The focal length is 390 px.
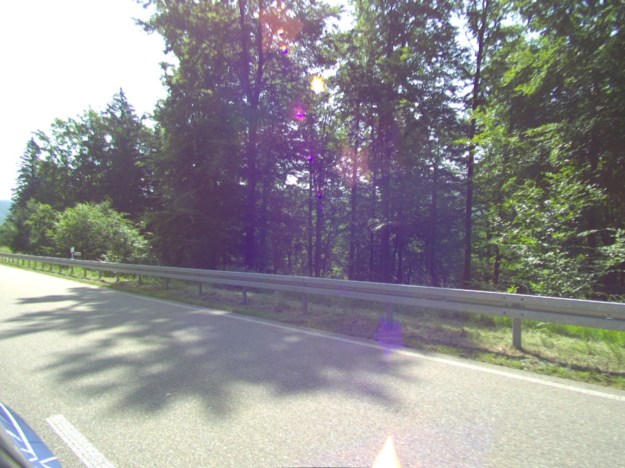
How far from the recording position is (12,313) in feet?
28.3

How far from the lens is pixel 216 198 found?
30.8 meters

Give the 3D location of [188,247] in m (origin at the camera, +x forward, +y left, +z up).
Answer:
(27.57, 8.65, -0.93)

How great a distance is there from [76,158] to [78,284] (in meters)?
62.1

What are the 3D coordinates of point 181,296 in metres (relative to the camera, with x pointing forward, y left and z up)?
(10.70, 3.55, -1.65)

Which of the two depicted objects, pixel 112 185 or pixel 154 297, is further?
pixel 112 185

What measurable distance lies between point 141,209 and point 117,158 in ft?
27.0

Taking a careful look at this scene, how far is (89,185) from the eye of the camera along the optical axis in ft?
224

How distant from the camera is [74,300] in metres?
10.6

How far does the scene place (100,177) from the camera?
60.8 meters

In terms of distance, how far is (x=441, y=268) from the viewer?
5271cm

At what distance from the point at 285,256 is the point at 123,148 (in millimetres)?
32415

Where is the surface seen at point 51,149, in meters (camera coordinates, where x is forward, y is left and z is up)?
(65.57, 42.86, 13.61)

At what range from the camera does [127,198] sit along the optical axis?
199 ft

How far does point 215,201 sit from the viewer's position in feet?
108

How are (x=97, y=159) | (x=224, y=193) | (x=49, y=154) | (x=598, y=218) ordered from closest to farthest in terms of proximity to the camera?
1. (x=598, y=218)
2. (x=224, y=193)
3. (x=97, y=159)
4. (x=49, y=154)

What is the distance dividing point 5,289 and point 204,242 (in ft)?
44.1

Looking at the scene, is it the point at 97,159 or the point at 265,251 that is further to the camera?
the point at 97,159

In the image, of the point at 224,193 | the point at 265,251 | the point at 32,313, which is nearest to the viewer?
the point at 32,313

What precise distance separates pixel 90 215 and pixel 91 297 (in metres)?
29.2

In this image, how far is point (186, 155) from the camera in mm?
29233

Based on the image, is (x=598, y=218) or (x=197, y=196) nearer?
(x=598, y=218)

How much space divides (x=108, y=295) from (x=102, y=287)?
9.17 feet
